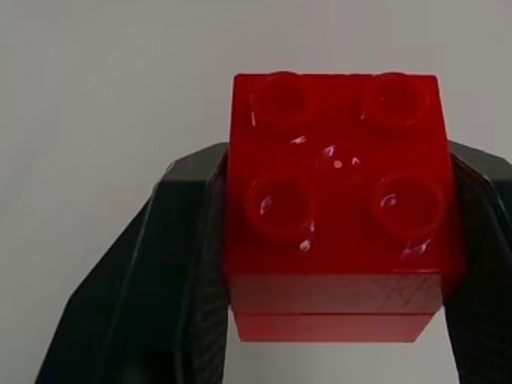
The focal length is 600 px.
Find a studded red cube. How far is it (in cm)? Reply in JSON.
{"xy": [342, 203], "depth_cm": 8.1}
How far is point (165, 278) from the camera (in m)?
0.062
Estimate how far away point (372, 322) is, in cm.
9.6
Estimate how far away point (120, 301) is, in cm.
6.1
